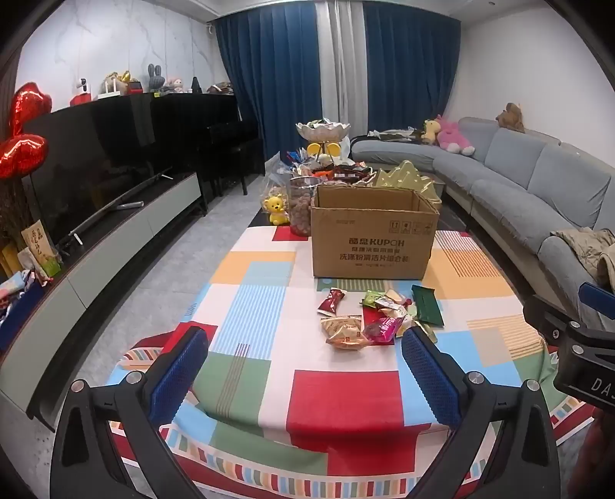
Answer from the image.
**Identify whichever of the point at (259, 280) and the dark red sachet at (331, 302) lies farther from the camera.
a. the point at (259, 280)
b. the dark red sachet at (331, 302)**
a

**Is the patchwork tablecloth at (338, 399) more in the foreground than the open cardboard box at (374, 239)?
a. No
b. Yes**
b

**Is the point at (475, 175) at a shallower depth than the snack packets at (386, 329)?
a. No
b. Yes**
a

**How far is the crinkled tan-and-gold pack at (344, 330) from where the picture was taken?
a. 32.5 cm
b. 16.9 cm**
a

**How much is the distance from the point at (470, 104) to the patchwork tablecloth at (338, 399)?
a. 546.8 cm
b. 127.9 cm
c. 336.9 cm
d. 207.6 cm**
c

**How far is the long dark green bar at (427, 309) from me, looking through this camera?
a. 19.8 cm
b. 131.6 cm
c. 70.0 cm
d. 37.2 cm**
d

